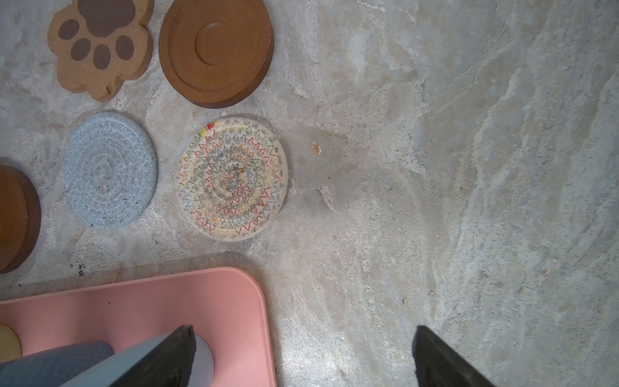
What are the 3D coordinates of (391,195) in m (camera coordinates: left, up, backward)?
(-0.069, -0.003, -0.195)

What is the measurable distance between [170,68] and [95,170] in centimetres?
12.0

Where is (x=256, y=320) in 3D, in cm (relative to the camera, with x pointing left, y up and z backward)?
(4.7, -10.6, -19.0)

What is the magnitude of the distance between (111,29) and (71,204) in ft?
0.556

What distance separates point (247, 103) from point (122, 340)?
9.61 inches

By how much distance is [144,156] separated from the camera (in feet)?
0.698

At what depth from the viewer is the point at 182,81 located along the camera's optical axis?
0.699 feet

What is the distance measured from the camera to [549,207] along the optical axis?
0.607ft

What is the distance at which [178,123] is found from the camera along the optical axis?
220mm

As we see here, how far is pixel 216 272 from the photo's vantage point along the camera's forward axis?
195 mm

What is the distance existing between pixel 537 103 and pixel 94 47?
1.334 feet

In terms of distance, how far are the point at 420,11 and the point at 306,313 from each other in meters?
0.263

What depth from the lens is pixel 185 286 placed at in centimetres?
19.8

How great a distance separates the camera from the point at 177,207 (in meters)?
0.211

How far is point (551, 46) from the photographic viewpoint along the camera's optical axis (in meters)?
0.198

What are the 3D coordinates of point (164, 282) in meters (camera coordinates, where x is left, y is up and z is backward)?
(0.138, -0.079, -0.201)

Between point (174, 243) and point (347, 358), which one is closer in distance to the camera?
point (347, 358)

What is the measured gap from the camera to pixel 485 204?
189 millimetres

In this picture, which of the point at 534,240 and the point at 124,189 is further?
the point at 124,189

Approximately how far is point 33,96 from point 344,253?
1.191 feet

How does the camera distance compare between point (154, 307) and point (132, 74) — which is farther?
point (132, 74)
